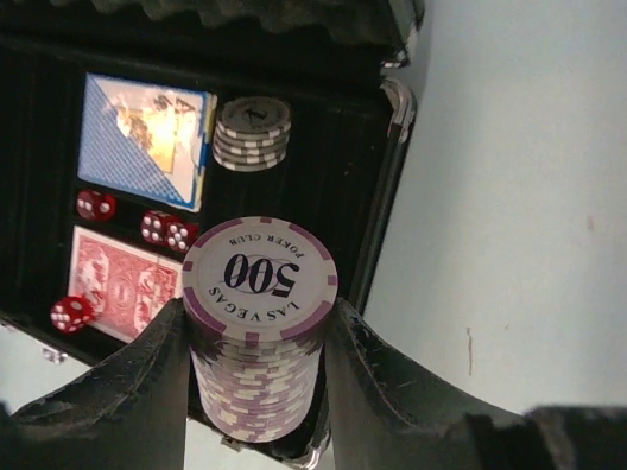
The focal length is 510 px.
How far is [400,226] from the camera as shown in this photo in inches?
10.78

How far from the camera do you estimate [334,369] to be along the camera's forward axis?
10.8 centimetres

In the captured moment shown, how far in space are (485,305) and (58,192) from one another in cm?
27.3

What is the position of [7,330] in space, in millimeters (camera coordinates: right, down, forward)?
(-261, 82, 409)

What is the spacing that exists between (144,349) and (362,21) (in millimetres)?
161

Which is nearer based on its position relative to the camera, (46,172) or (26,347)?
(46,172)

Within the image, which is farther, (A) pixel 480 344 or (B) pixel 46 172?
(B) pixel 46 172

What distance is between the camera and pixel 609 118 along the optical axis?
23.4 centimetres

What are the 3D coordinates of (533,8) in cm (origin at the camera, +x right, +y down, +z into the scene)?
(9.6, -10.0, 23.7)

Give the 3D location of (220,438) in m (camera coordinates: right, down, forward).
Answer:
(-0.064, 0.139, 0.341)

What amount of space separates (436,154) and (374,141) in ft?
0.116

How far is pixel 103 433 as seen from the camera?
0.055 m

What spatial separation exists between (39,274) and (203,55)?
0.665ft

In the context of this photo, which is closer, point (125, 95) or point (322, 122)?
point (322, 122)

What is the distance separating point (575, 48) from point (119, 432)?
0.245 metres

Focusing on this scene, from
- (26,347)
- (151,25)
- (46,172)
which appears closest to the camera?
(151,25)

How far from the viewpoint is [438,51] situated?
0.254 meters

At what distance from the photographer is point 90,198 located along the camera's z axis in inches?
12.25

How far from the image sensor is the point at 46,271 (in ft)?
1.117

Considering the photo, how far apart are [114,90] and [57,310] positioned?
0.470ft

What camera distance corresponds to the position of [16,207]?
1.110 ft

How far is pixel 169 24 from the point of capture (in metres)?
0.257

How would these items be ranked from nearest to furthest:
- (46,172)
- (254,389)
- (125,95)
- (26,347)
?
(254,389) → (125,95) → (46,172) → (26,347)
